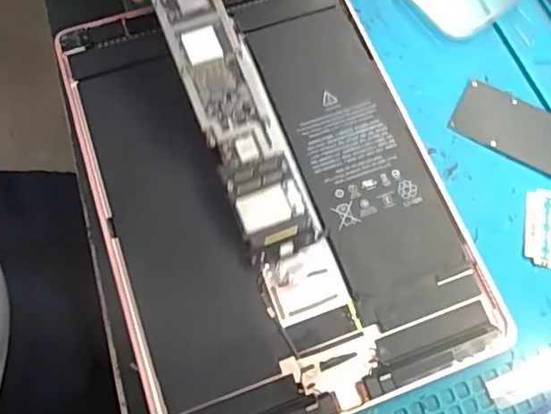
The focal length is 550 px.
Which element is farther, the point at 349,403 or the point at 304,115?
the point at 304,115

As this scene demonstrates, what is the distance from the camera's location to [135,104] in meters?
0.309

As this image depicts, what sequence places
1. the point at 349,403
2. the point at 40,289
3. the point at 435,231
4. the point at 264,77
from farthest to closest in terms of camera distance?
the point at 40,289, the point at 264,77, the point at 435,231, the point at 349,403

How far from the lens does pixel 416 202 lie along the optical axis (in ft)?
0.954

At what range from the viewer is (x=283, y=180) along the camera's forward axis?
0.925 feet

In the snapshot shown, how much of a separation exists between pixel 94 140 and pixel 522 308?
0.242 m

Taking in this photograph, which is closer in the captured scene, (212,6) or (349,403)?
(349,403)

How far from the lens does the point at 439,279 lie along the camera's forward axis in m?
0.277

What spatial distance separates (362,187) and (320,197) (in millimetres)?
23

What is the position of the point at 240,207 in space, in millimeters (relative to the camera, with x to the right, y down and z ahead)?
(-18, 0, 275)

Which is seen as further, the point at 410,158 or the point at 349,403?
the point at 410,158

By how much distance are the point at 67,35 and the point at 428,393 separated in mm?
274

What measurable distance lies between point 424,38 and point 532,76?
0.067 metres

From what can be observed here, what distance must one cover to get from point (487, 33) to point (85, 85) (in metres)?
0.239

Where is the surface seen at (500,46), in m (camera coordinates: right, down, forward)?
(0.135, -0.096, 0.323)

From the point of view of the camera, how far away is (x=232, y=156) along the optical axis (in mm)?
283

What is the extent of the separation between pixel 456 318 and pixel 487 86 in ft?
0.450

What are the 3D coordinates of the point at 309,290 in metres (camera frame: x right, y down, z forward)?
(0.017, 0.042, 0.277)

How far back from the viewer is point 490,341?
264 millimetres

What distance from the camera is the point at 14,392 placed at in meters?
0.465

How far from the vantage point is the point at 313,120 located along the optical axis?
306 millimetres

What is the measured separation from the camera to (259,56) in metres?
0.321

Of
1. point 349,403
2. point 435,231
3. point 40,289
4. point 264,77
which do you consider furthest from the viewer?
point 40,289
